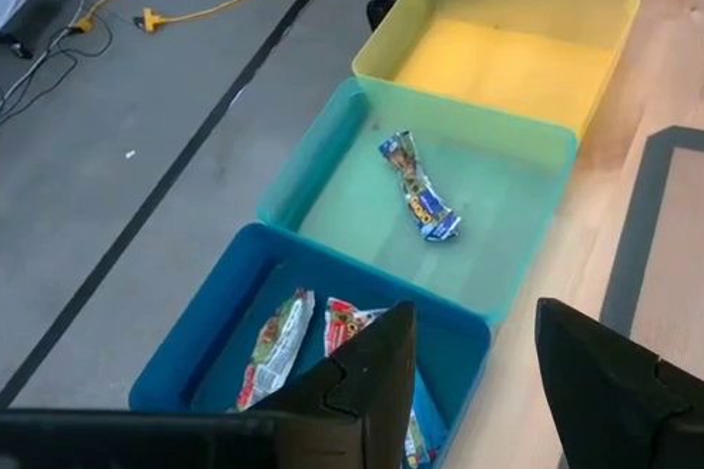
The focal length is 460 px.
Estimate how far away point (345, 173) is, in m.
0.513
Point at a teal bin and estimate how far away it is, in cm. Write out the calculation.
Pixel: (496, 156)
Edge pixels: (310, 128), (543, 233)
Size in the image = sqrt((543 - 310)^2 + (233 - 128)^2) = 256 px
True size ≈ 25.7 cm
Distance = focal length * true size / size in the image = 460 * 25.7 / 256 = 46.2 cm
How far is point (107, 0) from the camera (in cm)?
254.0
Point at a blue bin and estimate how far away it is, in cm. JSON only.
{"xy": [271, 263], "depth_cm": 46.8}
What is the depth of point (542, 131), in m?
0.419
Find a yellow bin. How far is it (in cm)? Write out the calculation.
Pixel: (503, 43)
Edge pixels: (395, 4), (613, 67)
Size in the image = sqrt((613 - 395)^2 + (67 - 4)^2) = 227 px
True size ≈ 25.7 cm
Distance = focal length * true size / size in the image = 460 * 25.7 / 227 = 52.1 cm
